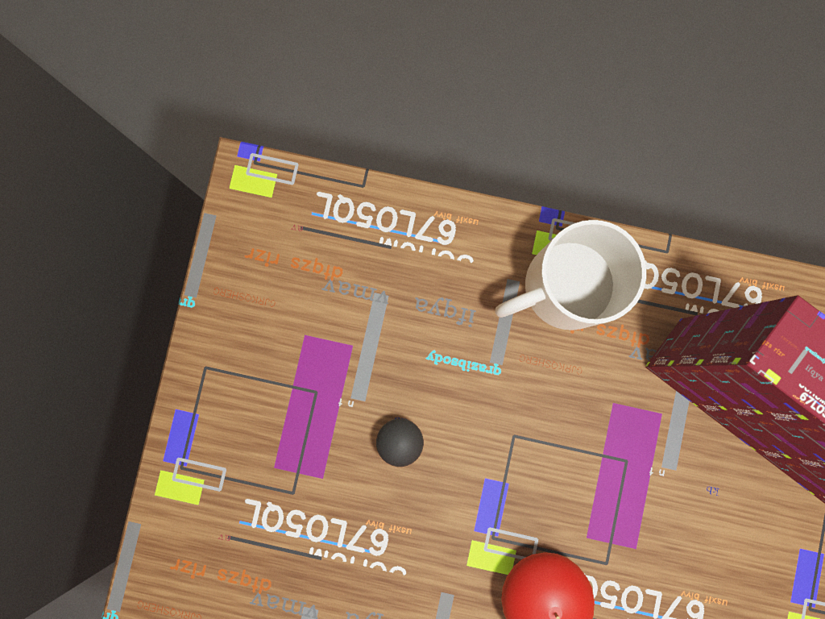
which of pixel 537,305 and pixel 65,575 does the camera see from farther away
A. pixel 65,575
B. pixel 537,305
A. pixel 65,575
What's the z-distance of pixel 729,427 from the camera?
A. 0.641 metres
B. 1.120 metres
A. 0.641 metres
How far does the camera sit from pixel 694,157?
A. 0.668 metres
B. 1.417 metres
B. 1.417 metres
Estimate how far from the lens the ball located at 400,442 is.
A. 0.616 metres
B. 0.327 metres
A. 0.616 metres
how far away is the mug located at 582,277 from the camera in this shot
A. 0.662 metres
B. 0.336 metres
A. 0.662 metres
What's the straight distance from pixel 537,305 over to the mug located at 582,277?
A. 0.057 metres
B. 0.277 metres
C. 0.126 metres
D. 0.026 metres
A. 0.057 metres
Tell me how far it is between pixel 137,578 and the ball located at 400,442.
A. 0.256 metres
B. 0.373 metres
A. 0.256 metres
Estimate depth: pixel 772,99.
A. 1.426 metres
B. 2.005 metres
A. 1.426 metres
